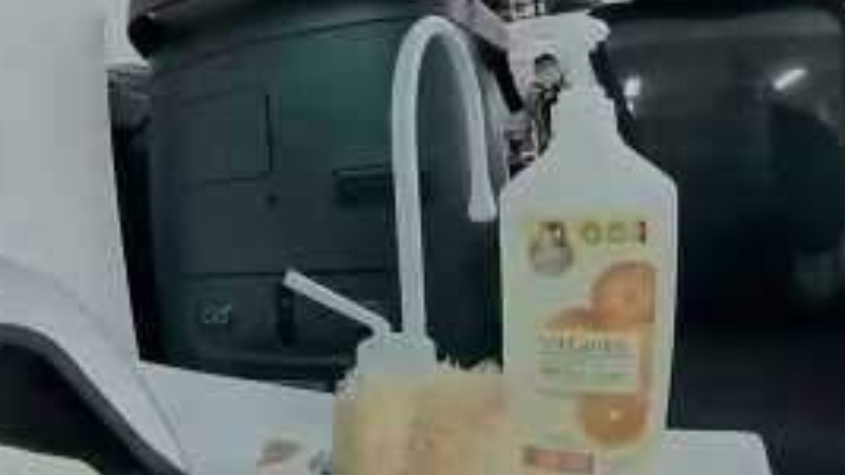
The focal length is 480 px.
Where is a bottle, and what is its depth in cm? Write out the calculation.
Position in the image: (593, 311)
Edge pixels: (501, 277), (675, 277)
Size in the image = 675 - 501 = 174 px
Real size ~ 9.5 cm
Depth = focal length * real size / size in the image = 480 * 9.5 / 174 = 26.2 cm
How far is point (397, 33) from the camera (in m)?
0.571
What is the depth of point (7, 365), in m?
0.130
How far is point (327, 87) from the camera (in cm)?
59.0
